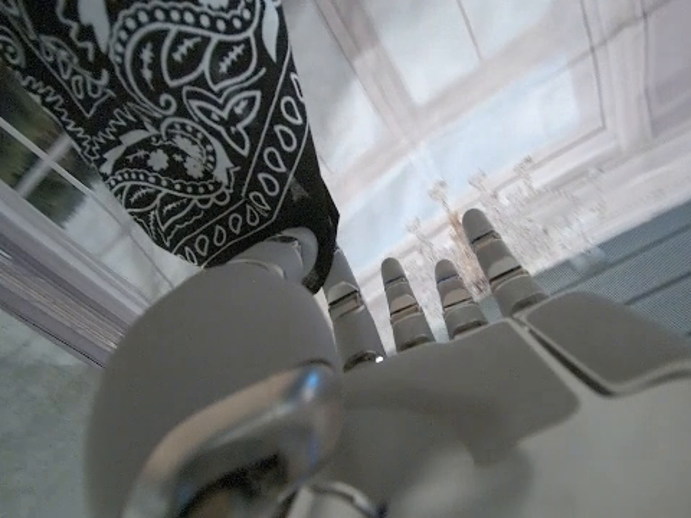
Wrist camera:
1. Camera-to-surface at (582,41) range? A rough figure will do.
30 cm
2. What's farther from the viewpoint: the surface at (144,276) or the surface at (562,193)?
the surface at (144,276)
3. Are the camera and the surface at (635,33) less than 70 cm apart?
yes
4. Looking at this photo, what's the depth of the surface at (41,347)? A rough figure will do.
63 cm
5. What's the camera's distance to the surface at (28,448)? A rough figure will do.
64 cm
